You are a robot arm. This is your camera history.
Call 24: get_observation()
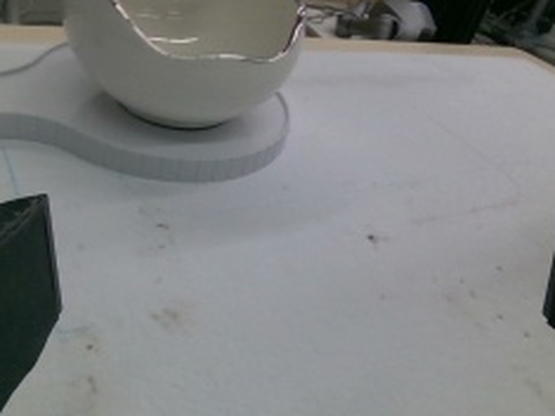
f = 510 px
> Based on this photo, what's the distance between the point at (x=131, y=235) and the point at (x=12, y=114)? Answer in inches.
3.9 inches
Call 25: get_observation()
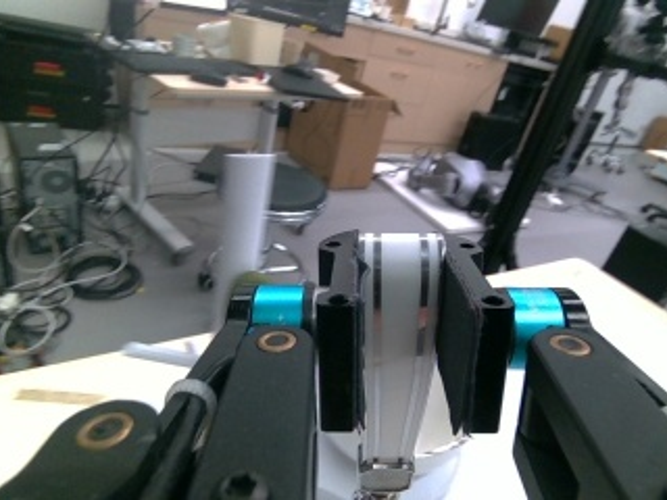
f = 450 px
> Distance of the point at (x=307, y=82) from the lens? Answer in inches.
63.1 inches
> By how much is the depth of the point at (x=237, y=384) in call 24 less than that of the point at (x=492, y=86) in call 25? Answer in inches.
130.5 inches
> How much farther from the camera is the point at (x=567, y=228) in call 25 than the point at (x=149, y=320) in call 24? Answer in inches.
104.8 inches
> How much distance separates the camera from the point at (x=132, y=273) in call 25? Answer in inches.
59.6 inches
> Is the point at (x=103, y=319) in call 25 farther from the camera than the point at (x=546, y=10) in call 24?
no
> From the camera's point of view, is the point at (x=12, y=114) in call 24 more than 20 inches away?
no
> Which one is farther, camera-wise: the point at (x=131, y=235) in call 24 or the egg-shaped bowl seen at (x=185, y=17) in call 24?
the egg-shaped bowl seen at (x=185, y=17) in call 24
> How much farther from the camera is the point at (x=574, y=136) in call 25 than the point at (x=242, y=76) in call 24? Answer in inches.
135.3 inches
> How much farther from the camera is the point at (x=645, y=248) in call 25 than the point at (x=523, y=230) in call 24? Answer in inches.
67.2 inches
